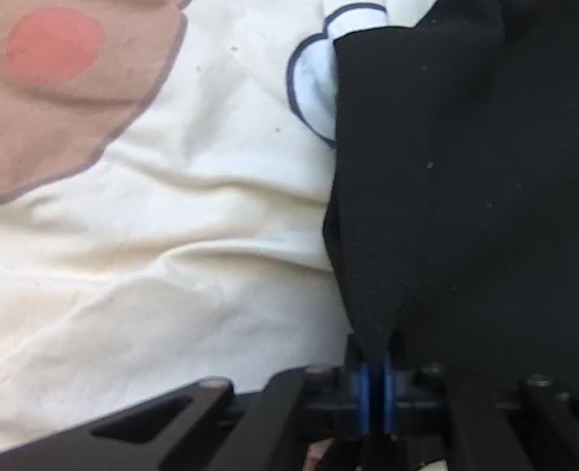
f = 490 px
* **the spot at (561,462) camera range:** 6 centimeters
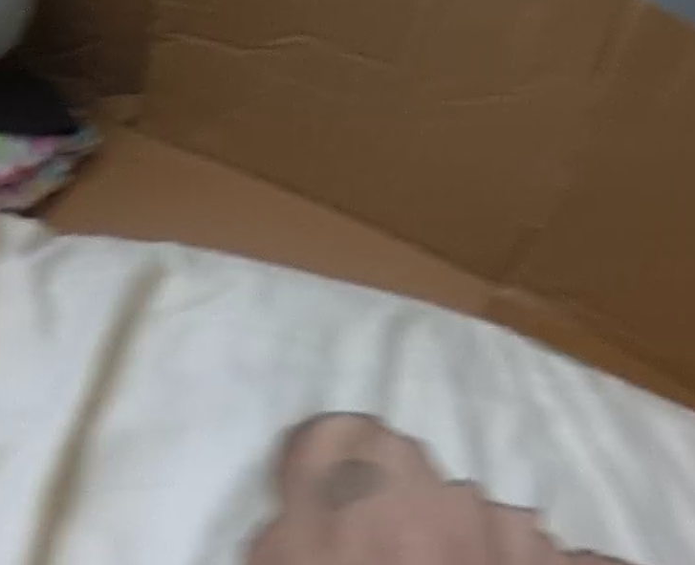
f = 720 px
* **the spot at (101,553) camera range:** 21 centimeters
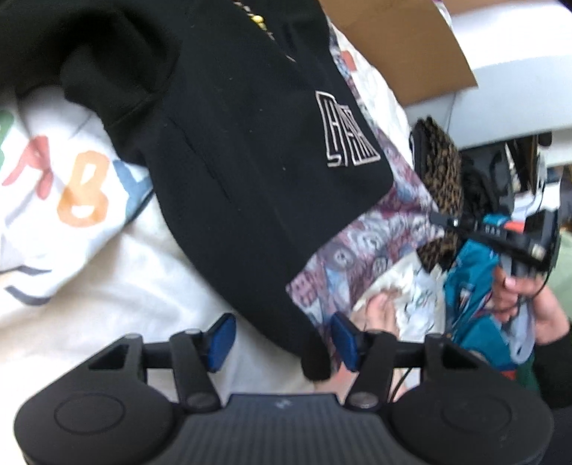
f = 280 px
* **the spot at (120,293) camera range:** 12 centimeters
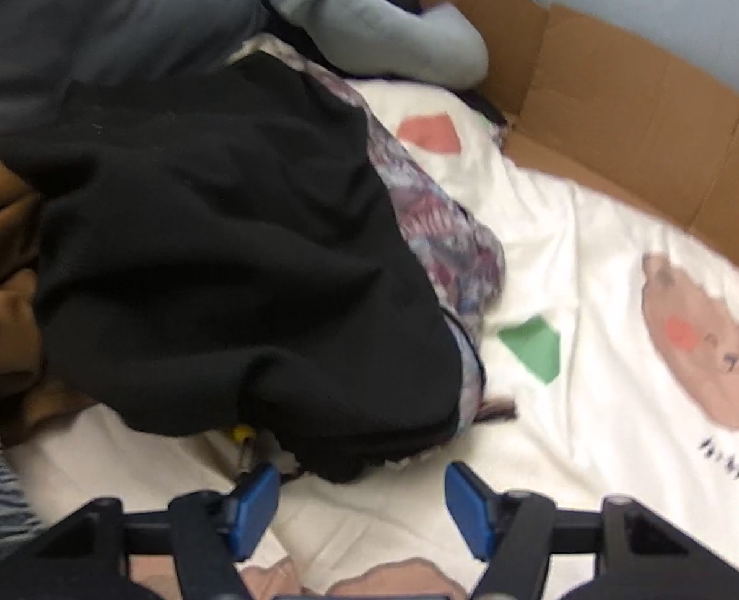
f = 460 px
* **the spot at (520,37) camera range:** 54 centimeters
